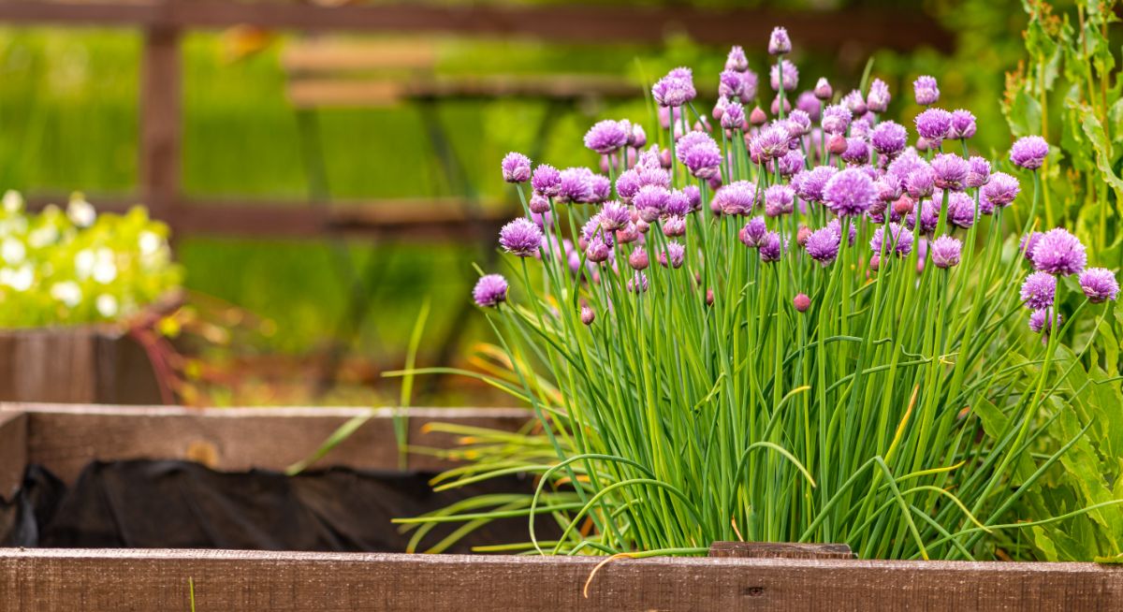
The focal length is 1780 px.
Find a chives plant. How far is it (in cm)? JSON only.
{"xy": [776, 331], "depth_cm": 110.6}
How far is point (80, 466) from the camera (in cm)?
133.0
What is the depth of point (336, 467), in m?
1.337
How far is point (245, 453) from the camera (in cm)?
135.1
